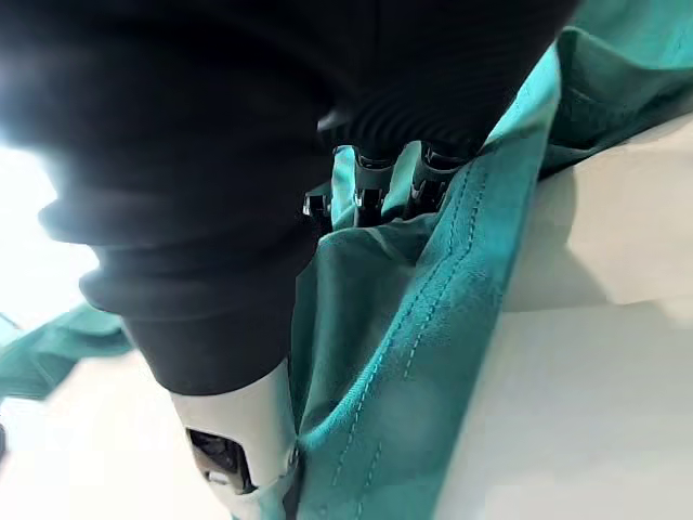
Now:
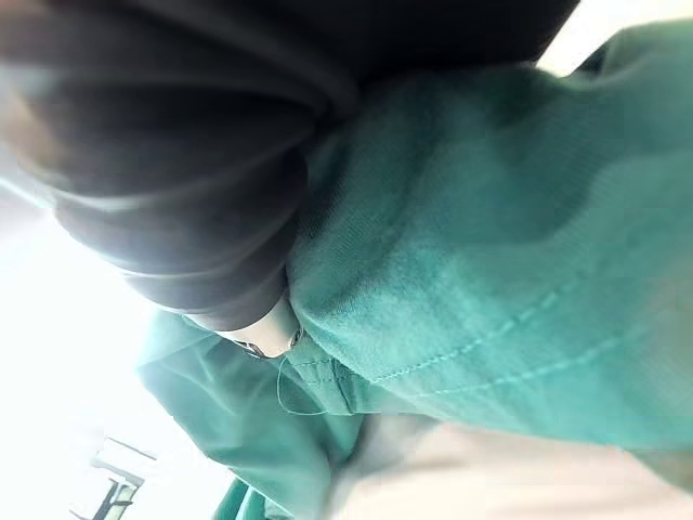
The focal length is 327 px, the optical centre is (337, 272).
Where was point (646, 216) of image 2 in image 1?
out of view
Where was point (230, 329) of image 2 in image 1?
on the gripper
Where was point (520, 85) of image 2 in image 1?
moved
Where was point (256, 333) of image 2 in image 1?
on the gripper
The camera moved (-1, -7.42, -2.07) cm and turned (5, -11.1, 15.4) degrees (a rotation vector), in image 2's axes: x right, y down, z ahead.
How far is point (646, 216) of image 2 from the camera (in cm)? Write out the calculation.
In image 1: out of view, so can't triangulate
Depth by eye ~ 5.6 cm
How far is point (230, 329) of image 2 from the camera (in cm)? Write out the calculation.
In image 1: it moves with the camera, so can't triangulate
Depth by eye ~ 7.6 cm
